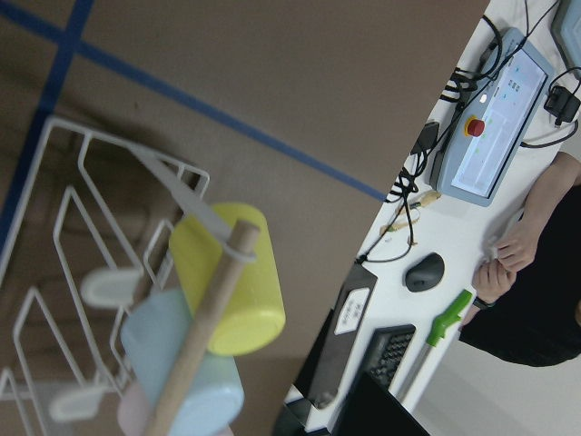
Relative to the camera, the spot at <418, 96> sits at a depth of 51 centimetres.
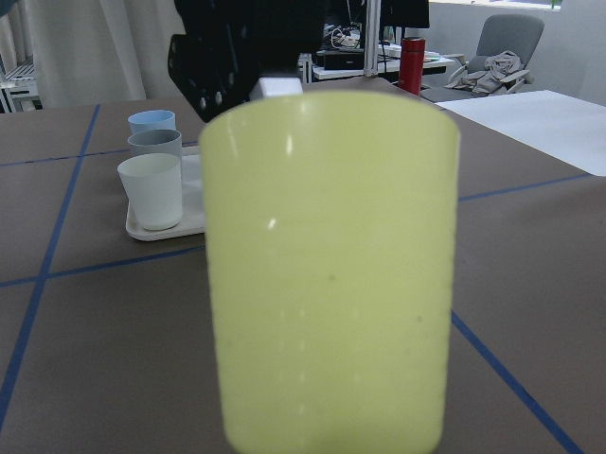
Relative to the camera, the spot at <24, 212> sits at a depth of 63 centimetres.
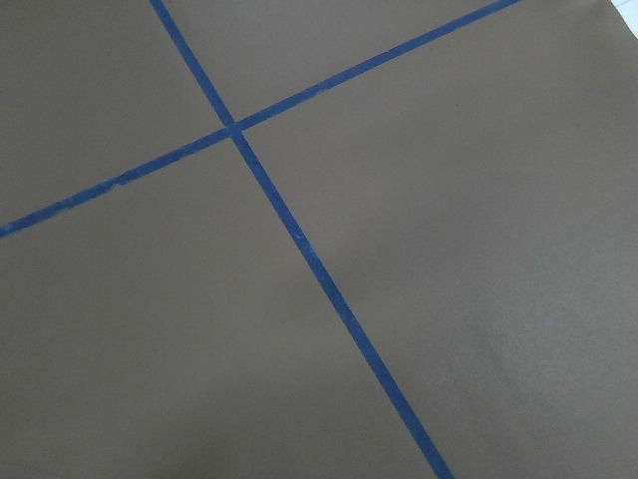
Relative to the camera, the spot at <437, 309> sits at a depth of 35 centimetres.
